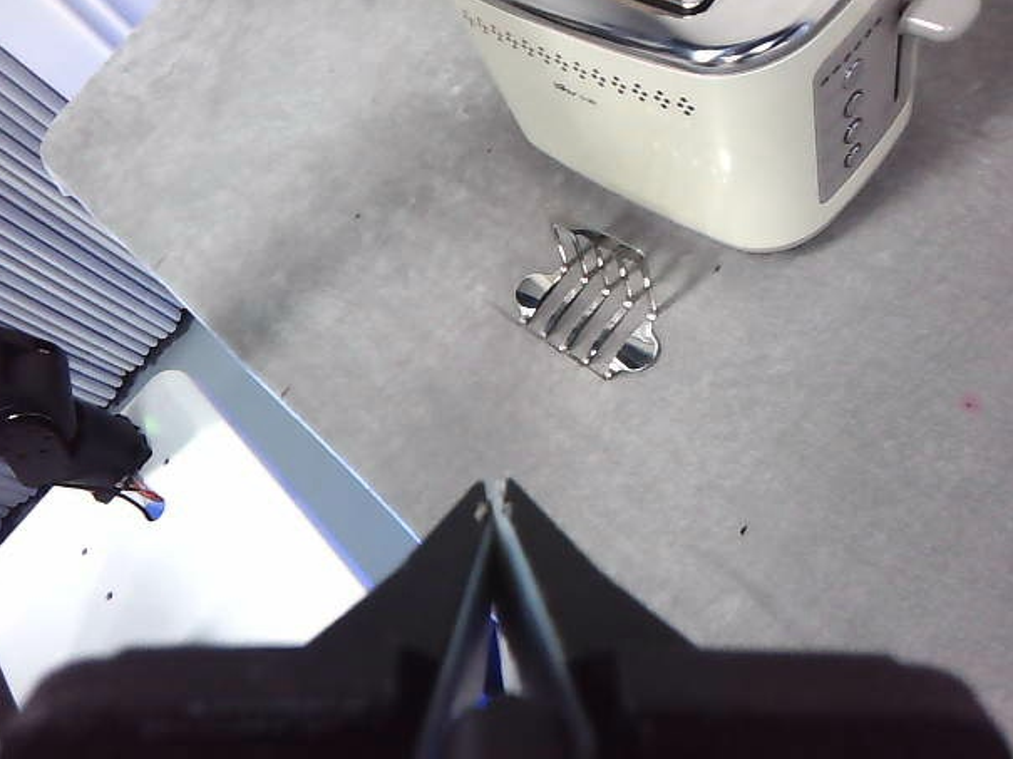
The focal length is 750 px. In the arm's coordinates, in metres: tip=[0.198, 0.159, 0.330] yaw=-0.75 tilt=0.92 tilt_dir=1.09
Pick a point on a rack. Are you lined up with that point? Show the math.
Rack: pixel (591, 302)
Going straight down, the gripper lands at: (700, 698)
Error right in the picture ≈ -0.038 m
Error up in the picture ≈ 0.239 m
Picture right, in the arm's axes = (cos(yaw), sin(yaw)) = (cos(-0.75), sin(-0.75)) = (0.732, -0.682)
Picture up, in the arm's axes = (-sin(yaw), cos(yaw)) = (0.682, 0.732)
Move = error right * picture right + error up * picture up = -0.038 * (0.732, -0.682) + 0.239 * (0.682, 0.732) = (0.135, 0.201) m
Goal = tip + move = (0.198, 0.159) + (0.135, 0.201) = (0.333, 0.360) m
Distance to move = sqrt(0.135^2 + 0.201^2) = 0.242 m
Lined up (within 0.02 m)? 0.242 >= 0.02, so no
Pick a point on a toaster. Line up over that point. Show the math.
Toaster: pixel (700, 72)
Going straight down, the gripper lands at: (700, 698)
Error right in the picture ≈ 0.047 m
Error up in the picture ≈ 0.234 m
Picture right, in the arm's axes = (cos(yaw), sin(yaw)) = (cos(-0.75), sin(-0.75)) = (0.732, -0.682)
Picture up, in the arm's axes = (-sin(yaw), cos(yaw)) = (0.682, 0.732)
Move = error right * picture right + error up * picture up = 0.047 * (0.732, -0.682) + 0.234 * (0.682, 0.732) = (0.194, 0.139) m
Goal = tip + move = (0.198, 0.159) + (0.194, 0.139) = (0.392, 0.298) m
Distance to move = sqrt(0.194^2 + 0.139^2) = 0.239 m
Lined up before moving (within 0.02 m)? 0.239 >= 0.02, so no
